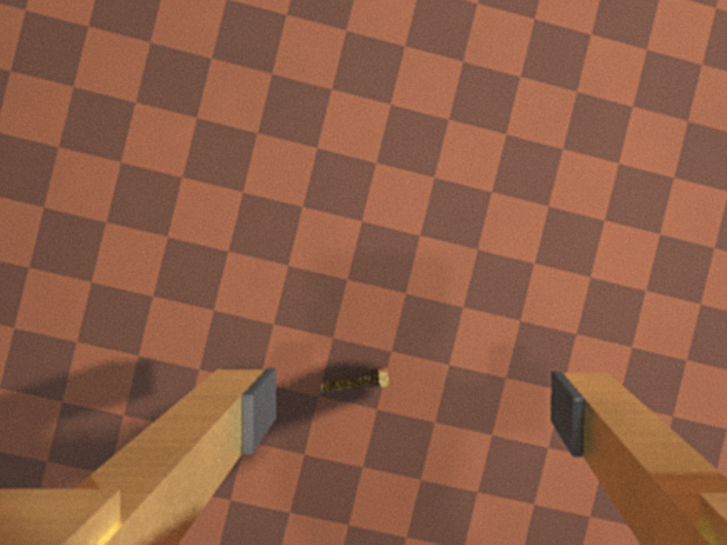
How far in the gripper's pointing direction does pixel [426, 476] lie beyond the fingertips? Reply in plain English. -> 7.3 centimeters ahead.
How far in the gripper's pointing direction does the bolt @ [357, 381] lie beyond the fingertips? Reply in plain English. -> 6.7 centimeters ahead.
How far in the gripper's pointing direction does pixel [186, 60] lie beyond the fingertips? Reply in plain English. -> 7.1 centimeters ahead.
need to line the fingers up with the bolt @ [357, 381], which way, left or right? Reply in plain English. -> Left.
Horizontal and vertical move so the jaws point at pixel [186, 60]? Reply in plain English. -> I'd say 8.8 centimeters left and 10.3 centimeters up.
